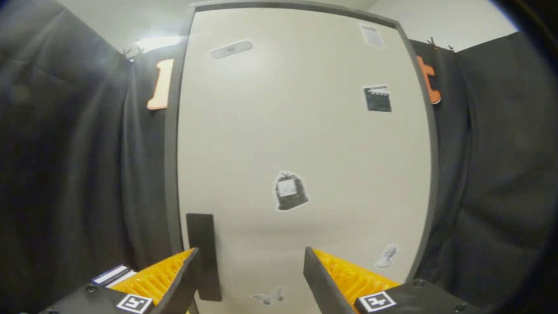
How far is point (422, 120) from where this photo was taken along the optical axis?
0.260 m

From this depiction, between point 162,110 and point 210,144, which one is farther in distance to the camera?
point 162,110

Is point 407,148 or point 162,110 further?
point 162,110

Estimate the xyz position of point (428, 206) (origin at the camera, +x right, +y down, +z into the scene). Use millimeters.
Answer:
(228, 81, 254)

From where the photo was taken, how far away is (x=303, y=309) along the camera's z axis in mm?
235

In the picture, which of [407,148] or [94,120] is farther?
[94,120]

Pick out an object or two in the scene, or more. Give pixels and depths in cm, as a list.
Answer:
- dark upright handle (207, 253): 19.6 cm
- shoe cabinet door (305, 184): 24.0 cm
- paper label (372, 35): 26.9 cm
- faint butterfly (268, 299): 23.0 cm

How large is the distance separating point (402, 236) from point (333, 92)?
249mm

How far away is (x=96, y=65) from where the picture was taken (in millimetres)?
651

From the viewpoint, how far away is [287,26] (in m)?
0.256

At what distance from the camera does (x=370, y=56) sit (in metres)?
0.262

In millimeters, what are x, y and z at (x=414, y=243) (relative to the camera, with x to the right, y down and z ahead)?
(214, 148, 252)

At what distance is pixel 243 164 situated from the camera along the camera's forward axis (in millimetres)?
235

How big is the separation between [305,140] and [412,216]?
202 millimetres

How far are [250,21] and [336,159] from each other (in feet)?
0.842

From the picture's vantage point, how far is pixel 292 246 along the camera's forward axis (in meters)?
0.235

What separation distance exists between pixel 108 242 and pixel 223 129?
876 mm

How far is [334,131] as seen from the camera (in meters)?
0.247
